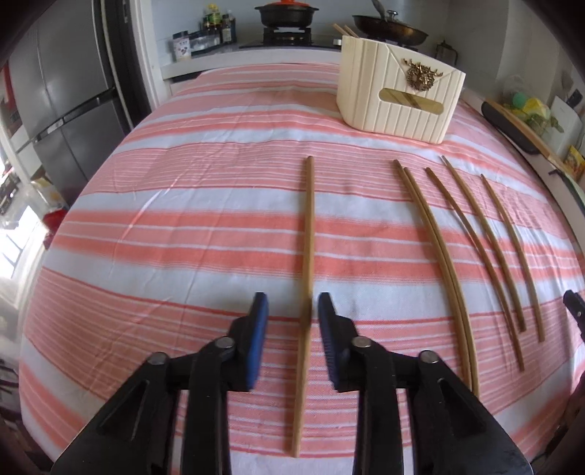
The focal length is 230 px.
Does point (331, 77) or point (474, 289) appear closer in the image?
point (474, 289)

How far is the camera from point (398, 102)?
0.712ft

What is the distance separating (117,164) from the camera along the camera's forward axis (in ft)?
0.733

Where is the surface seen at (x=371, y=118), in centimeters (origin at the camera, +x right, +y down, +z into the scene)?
(10.2, -15.7, 24.2)

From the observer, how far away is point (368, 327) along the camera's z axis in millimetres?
123

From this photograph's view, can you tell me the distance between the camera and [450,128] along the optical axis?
0.297 m

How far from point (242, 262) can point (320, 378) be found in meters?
0.087

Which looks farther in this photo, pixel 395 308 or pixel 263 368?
pixel 395 308

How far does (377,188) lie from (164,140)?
27.0 centimetres

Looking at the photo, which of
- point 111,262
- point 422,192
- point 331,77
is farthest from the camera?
point 331,77

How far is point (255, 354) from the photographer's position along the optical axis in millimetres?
77

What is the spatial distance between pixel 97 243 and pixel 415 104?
38.5cm

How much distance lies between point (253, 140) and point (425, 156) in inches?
8.25

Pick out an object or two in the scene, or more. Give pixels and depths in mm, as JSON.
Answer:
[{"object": "cream ribbed holder", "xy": [399, 106], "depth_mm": 222}]

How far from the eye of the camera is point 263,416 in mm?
92

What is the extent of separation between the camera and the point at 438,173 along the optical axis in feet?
0.702

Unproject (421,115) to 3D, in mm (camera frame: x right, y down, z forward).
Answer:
(171, -166, 225)

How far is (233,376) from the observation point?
6.9 centimetres
